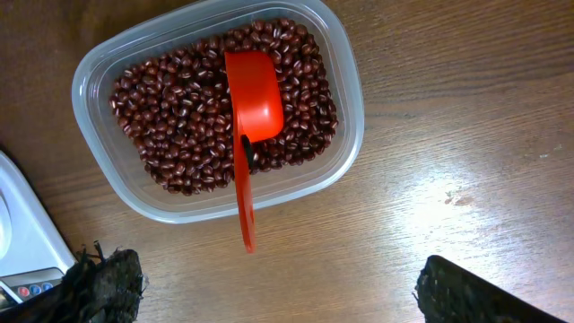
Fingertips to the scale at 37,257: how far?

about 11.8 inches

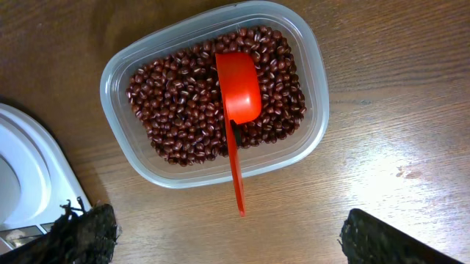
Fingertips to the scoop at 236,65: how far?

about 4.5 inches

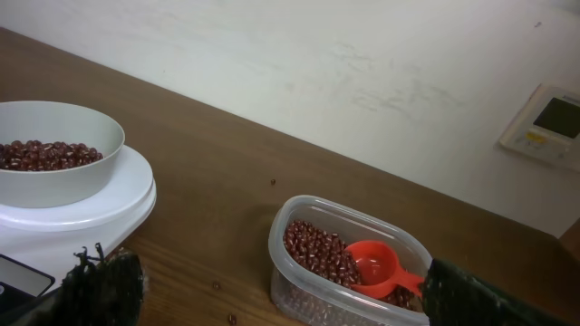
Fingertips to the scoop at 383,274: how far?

about 8.9 inches

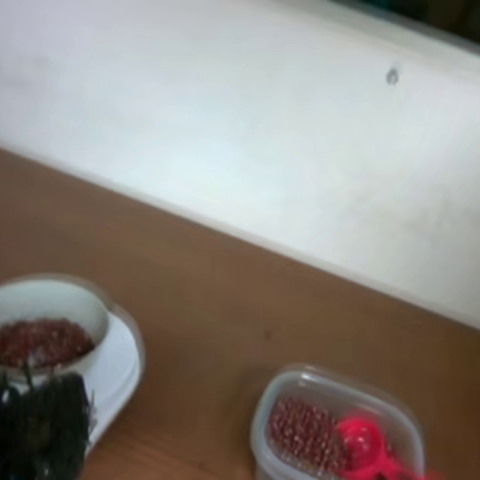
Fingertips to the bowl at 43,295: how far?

about 16.8 inches

